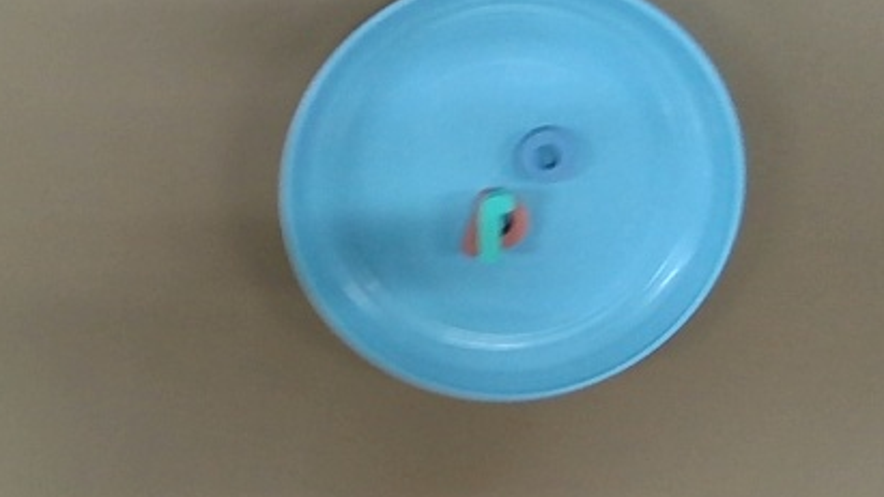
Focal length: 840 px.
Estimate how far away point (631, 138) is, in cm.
36.1
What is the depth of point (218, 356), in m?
0.417
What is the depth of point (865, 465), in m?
0.425
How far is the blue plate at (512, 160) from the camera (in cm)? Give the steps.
Physical span ≈ 19.5 cm
Edge pixels: (280, 183), (743, 183)
Span in pixels = 743 − 280 = 463 px
Distance from the camera = focal length × physical span / span in pixels = 840 × 19.5 / 463 = 35.4 cm
